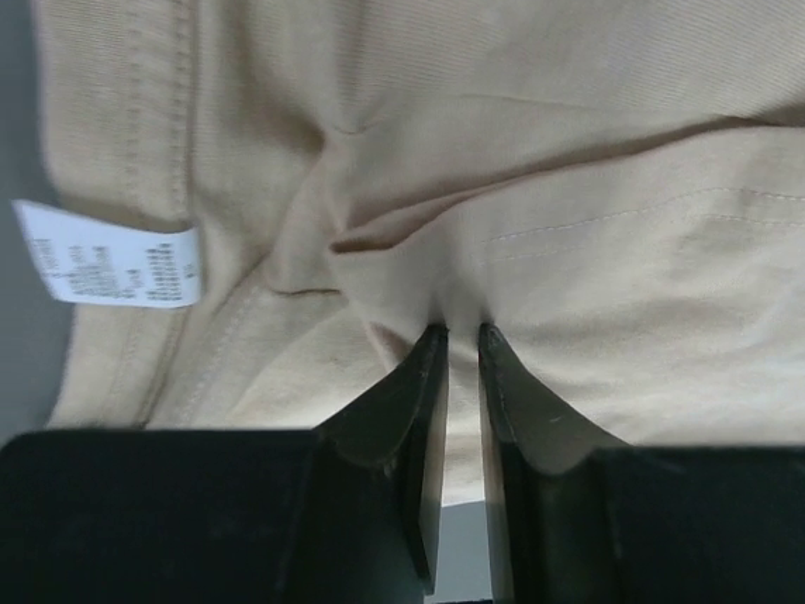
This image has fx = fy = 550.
<question>In the image, does the tan cloth @ x=608, y=142 appear up or down from the small white neck label?</question>
<answer>up</answer>
<question>right or left: where does the small white neck label have to go to get to the tan cloth @ x=608, y=142?</question>
<answer>right</answer>
